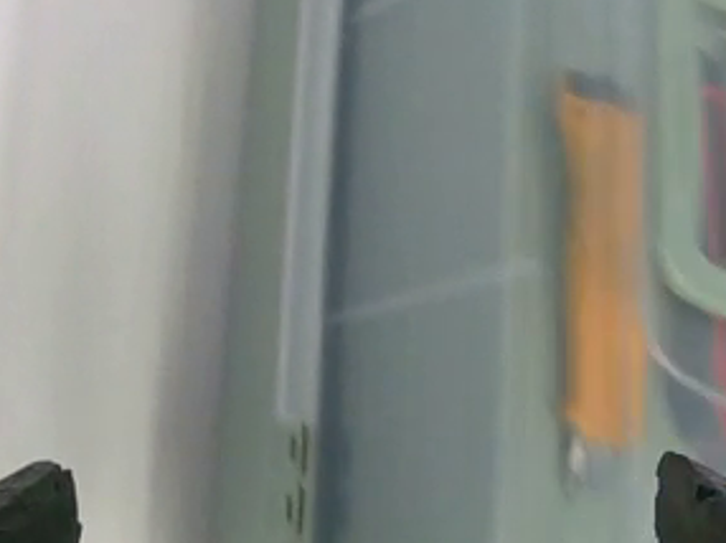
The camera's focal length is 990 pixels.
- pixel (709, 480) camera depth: 12.9 cm
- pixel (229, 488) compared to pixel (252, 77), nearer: pixel (229, 488)
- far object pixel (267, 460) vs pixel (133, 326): pixel (133, 326)
